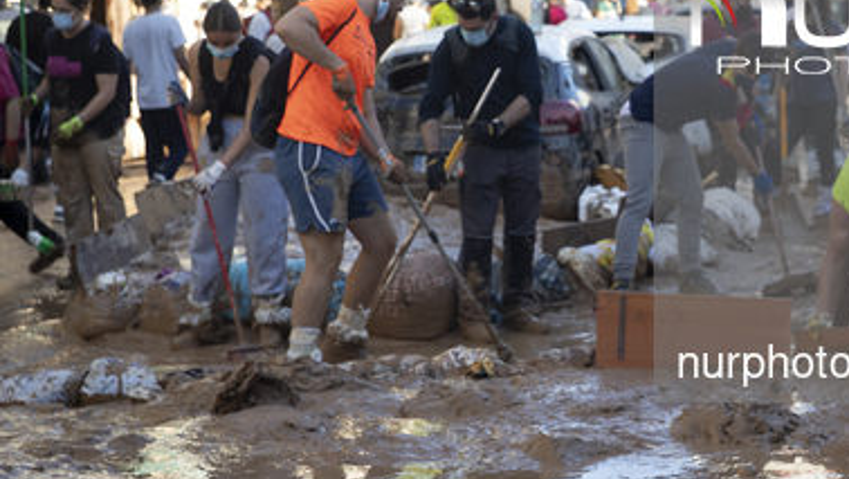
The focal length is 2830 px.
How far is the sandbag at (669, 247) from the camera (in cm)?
1352.3
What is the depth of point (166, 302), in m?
15.48
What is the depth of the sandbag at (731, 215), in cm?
1271.9
